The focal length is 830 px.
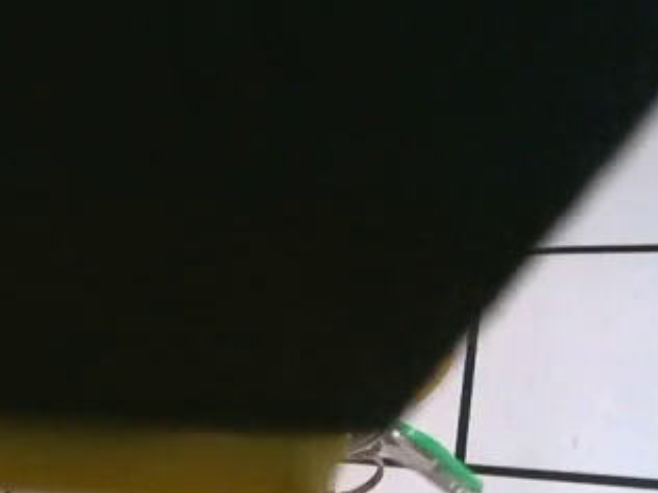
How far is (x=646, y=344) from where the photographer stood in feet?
1.073

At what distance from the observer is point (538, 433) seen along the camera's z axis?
0.316 metres

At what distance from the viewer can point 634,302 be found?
0.338 meters

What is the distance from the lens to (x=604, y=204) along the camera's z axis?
1.211ft

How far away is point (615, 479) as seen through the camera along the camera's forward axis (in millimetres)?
299

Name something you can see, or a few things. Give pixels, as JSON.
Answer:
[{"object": "green key", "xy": [436, 456]}]

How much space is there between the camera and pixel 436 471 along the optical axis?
0.308 meters

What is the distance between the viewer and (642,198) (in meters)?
0.366

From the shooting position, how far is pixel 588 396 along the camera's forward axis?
0.320 m
